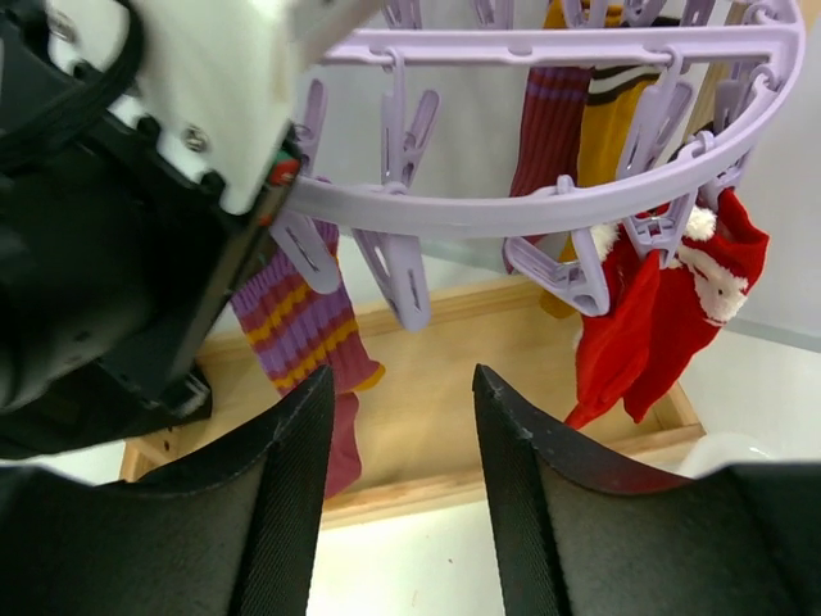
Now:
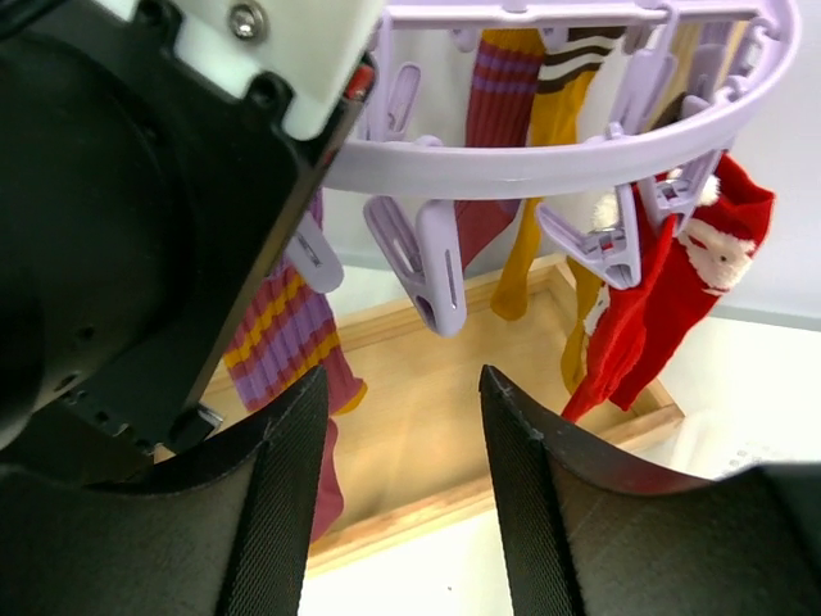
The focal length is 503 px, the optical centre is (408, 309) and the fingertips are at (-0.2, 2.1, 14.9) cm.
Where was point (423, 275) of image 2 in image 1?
[391, 284]
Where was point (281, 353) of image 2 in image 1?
[300, 334]
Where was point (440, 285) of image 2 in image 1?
[403, 293]
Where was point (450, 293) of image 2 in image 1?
[414, 299]
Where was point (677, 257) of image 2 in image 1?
[683, 284]
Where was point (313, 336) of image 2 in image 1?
[332, 322]
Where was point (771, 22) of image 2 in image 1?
[773, 71]
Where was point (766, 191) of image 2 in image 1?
[761, 233]
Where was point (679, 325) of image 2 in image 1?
[685, 349]
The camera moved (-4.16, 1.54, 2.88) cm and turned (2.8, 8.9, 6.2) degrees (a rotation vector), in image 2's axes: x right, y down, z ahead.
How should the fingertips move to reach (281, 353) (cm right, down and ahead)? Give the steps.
Match in image 1: (300, 334)
Lens distortion: small
Corrected for the turn = (300, 334) rotated by (-2.8, -8.9, -6.2) degrees = (219, 377)
Parallax in x = 219 − 281 = -62 px
Pixels from centre = 219 − 408 = -189 px
Depth = (focal length × move right − pixels from centre × move ahead) / parallax = (503 × (-4.16) − (-189) × 2.88) / (-62) = (-2092.48 − (-544.32)) / (-62) = -1548.16 / (-62) = 25.0 cm
Right of the camera = (x − centre x) × depth / focal length = (281 − 408) × 25.0 / 503 = -6.3 cm
Down from the camera = (y − centre y) × depth / focal length = (353 − 309) × 25.0 / 503 = 2.2 cm
Offset = (right, down, depth) − fingertips = (-6.3, 2.2, 25.0) − (-0.2, 2.1, 14.9) = (-6.1, 0.1, 10.1) cm
Between the fingers? no
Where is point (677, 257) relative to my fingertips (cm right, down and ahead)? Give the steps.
Match in image 1: (683, 284)
Lens distortion: small
Corrected for the turn = (683, 284) rotated by (-2.8, -8.9, -6.2) degrees = (586, 286)
Parallax in x = 586 − 677 = -91 px
Pixels from centre = 586 − 408 = 178 px
Depth = (focal length × move right − pixels from centre × move ahead) / parallax = (503 × (-4.16) − 178 × 2.88) / (-91) = (-2092.48 − 512.64) / (-91) = -2605.12 / (-91) = 28.6 cm
Right of the camera ≈ 15.5 cm
Down from the camera ≈ -3.0 cm
Offset = (right, down, depth) − fingertips = (15.5, -3.0, 28.6) − (-0.2, 2.1, 14.9) = (15.7, -5.1, 13.7) cm
Between the fingers? no
